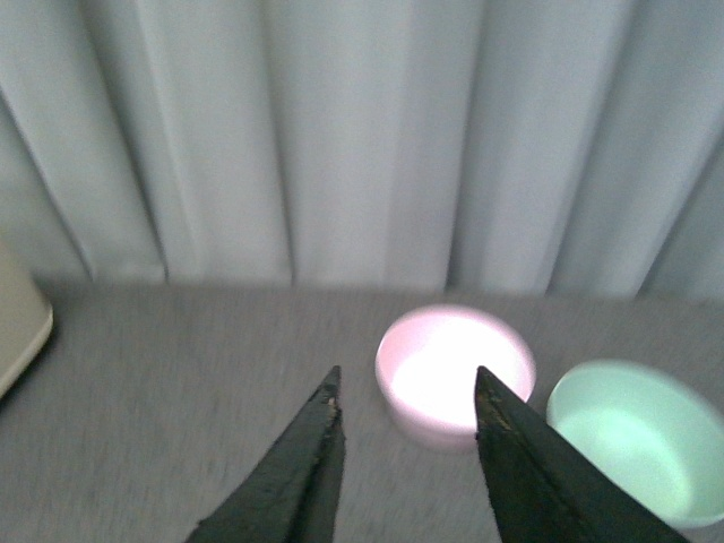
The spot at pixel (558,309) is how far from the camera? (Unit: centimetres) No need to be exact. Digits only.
47
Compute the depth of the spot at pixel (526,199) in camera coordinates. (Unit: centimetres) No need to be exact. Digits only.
43
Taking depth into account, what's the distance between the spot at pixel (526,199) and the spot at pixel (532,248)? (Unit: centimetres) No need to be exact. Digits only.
6
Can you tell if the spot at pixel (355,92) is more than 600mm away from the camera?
nope
